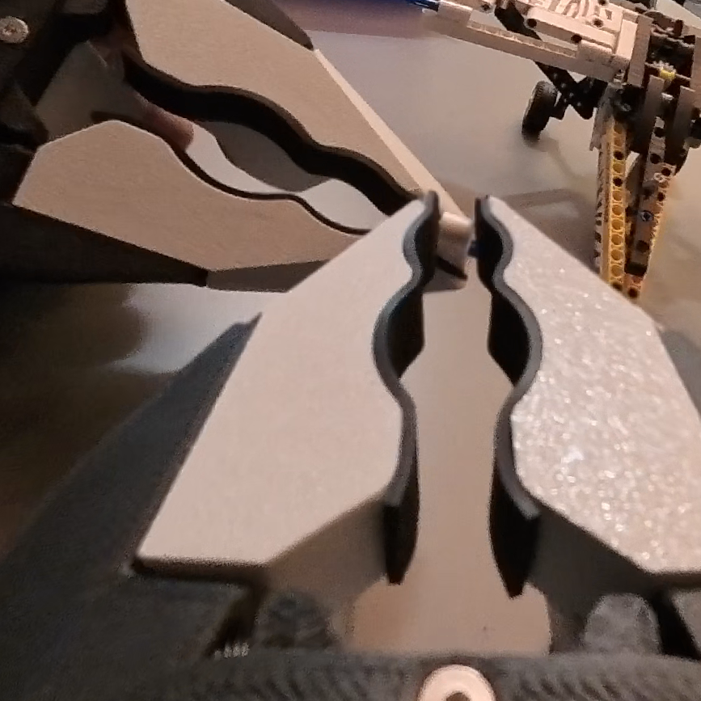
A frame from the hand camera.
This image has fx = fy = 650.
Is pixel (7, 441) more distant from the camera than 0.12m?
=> yes
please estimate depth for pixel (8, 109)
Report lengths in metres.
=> ~0.143m
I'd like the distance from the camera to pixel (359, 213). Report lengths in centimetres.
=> ~29.6cm
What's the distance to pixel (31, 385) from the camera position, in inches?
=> ~8.2in
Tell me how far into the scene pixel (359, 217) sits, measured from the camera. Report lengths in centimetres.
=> ~29.4cm
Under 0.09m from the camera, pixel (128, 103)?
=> no
